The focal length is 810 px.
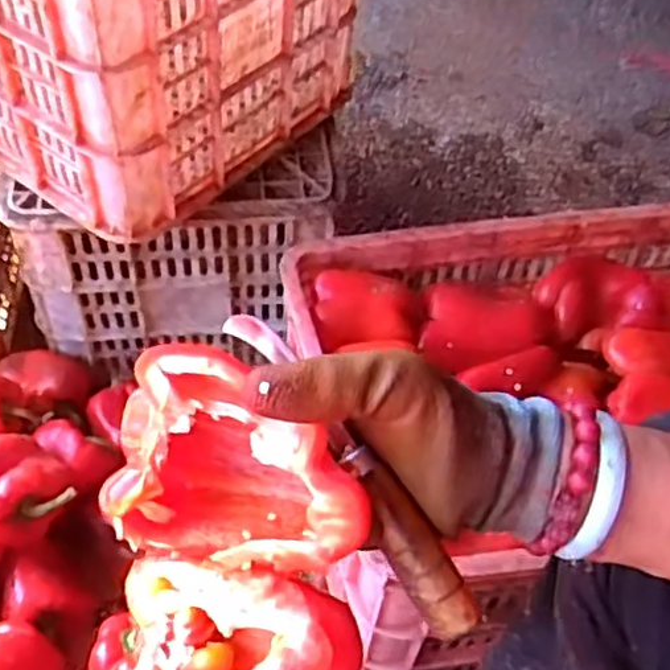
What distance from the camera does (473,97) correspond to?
4.859 ft

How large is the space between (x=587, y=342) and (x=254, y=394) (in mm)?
527

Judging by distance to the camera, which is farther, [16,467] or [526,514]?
[16,467]

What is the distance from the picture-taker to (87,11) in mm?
585

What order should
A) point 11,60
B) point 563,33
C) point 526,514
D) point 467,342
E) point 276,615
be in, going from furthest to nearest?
point 563,33, point 467,342, point 11,60, point 526,514, point 276,615

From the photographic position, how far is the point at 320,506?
0.340 m

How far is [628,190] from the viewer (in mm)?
1327

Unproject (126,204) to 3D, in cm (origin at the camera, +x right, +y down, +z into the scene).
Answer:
(-18.6, -11.5, 72.2)

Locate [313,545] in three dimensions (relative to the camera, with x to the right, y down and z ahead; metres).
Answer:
(-0.009, 0.089, 0.337)

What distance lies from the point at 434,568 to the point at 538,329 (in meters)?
0.456

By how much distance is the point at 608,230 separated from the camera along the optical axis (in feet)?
2.732

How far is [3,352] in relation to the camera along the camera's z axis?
95.8cm

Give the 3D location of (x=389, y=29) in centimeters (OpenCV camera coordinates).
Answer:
(10.0, -58.0, 162.5)

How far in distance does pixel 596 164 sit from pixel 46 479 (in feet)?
3.332

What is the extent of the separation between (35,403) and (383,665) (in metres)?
0.466

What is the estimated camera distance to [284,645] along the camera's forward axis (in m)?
0.331

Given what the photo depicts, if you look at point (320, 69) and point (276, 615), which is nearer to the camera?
point (276, 615)

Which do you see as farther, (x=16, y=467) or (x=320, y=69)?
(x=320, y=69)

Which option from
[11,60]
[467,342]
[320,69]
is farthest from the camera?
[320,69]

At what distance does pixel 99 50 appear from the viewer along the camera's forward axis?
604 millimetres

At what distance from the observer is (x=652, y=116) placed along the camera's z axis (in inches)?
57.15

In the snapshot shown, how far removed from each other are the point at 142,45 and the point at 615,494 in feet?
1.572

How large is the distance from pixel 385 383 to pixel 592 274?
0.540 m
